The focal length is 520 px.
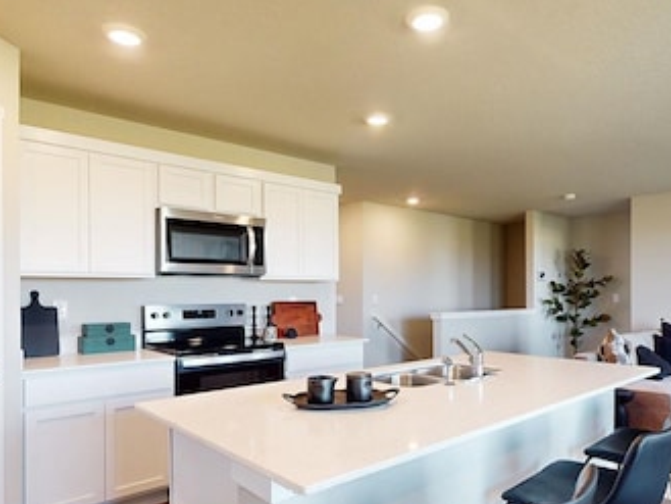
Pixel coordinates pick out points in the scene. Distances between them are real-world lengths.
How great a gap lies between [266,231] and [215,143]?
0.74m

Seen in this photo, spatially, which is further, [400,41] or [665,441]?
[400,41]

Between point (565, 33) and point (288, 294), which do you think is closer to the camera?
point (565, 33)

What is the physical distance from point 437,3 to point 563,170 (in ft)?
10.2

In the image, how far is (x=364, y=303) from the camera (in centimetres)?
650

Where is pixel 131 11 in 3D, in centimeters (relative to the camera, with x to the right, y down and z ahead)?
(-80, -97, 227)

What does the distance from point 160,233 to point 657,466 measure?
2.99 metres

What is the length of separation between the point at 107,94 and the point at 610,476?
10.6 ft

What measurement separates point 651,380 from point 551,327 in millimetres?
3269

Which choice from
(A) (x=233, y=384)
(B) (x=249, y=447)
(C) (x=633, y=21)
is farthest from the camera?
(A) (x=233, y=384)

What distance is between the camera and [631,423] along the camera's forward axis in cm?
388

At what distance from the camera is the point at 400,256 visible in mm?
6974

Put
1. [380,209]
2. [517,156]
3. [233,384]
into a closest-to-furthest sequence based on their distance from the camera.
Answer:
1. [233,384]
2. [517,156]
3. [380,209]

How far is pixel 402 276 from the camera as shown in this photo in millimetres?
6982

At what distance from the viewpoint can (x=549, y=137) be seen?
3.71m

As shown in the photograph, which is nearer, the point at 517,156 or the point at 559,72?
the point at 559,72

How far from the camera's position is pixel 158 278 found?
368 centimetres

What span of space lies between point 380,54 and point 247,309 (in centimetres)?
228

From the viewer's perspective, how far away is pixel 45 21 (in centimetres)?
240

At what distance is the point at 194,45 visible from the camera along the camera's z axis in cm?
254

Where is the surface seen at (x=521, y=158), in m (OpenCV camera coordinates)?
(1.60, -0.79, 4.28)

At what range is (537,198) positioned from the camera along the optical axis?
6060 mm

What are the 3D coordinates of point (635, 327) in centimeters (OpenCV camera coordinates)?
(358, 90, 571)
